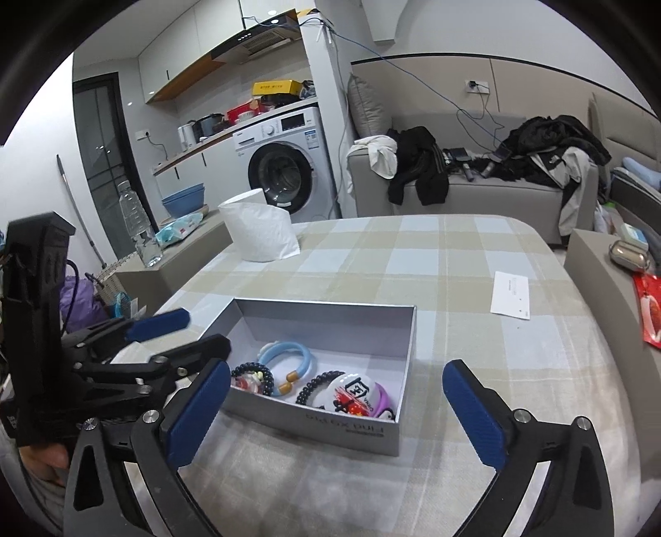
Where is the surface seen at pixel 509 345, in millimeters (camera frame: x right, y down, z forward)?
(166, 57, 202)

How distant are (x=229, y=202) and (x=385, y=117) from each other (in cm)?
127.0

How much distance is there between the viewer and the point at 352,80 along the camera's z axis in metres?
1.070

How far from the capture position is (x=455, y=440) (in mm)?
148

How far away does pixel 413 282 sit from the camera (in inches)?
12.53

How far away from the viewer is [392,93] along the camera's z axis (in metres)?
1.353

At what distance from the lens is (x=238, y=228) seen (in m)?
0.447

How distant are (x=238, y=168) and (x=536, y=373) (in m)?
1.851

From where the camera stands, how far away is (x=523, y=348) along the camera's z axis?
0.194m

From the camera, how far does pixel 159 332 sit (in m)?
0.168

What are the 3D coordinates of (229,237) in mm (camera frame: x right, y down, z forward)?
(-296, -136, 641)

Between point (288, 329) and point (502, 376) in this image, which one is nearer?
point (502, 376)

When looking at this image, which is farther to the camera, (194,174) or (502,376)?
(194,174)

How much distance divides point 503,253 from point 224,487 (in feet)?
1.453

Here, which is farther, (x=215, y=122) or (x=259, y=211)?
(x=215, y=122)

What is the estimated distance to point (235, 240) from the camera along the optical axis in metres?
0.472

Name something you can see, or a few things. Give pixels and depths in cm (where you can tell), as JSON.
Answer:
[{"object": "black beaded bracelet", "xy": [254, 370]}, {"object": "black coil hair tie", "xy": [316, 383]}, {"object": "washing machine", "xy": [285, 161], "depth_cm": 139.0}, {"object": "white card", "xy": [510, 295], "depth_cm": 25.4}, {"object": "grey open box", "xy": [322, 310], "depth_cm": 21.7}, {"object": "light blue bangle", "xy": [289, 355]}]

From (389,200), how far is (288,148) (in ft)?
2.141
